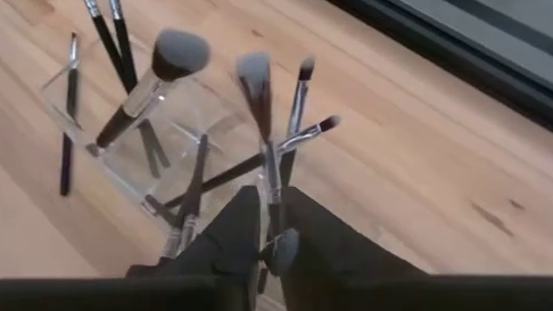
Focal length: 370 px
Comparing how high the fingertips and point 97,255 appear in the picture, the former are higher.
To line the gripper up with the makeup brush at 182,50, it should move 34 millimeters to the left and 35 millimeters up.
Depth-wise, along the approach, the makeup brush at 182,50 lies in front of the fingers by 67 millimeters.
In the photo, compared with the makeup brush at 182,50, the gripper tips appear lower.
